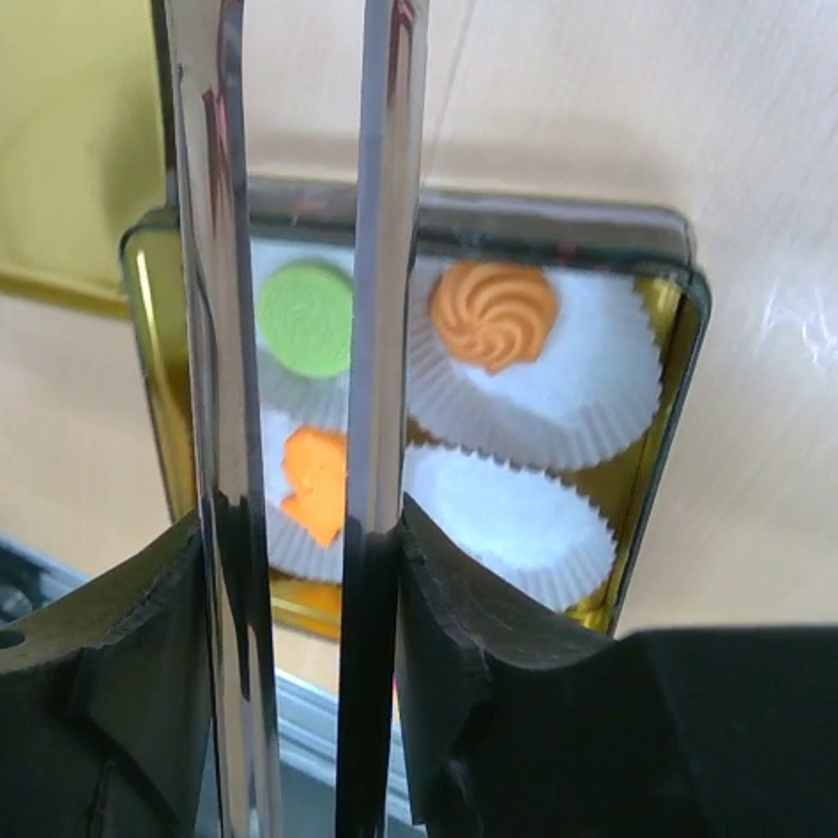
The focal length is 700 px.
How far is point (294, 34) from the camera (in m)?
0.22
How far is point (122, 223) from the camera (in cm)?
28.0
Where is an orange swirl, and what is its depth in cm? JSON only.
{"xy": [492, 315], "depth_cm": 22.1}
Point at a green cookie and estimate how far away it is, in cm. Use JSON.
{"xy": [306, 315], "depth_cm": 25.1}
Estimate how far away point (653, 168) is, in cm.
20.0
